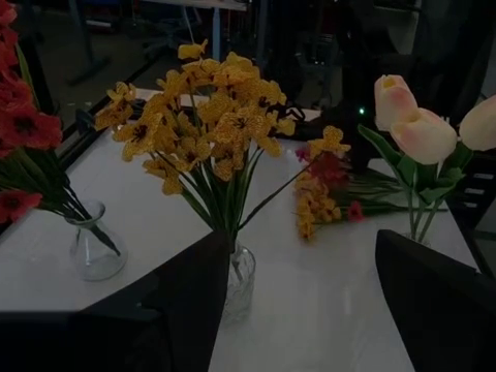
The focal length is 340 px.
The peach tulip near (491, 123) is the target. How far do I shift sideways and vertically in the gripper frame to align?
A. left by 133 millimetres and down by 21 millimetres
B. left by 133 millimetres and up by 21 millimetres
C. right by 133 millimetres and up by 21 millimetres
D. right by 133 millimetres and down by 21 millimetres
C
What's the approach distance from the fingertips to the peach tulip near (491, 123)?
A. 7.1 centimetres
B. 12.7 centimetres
B
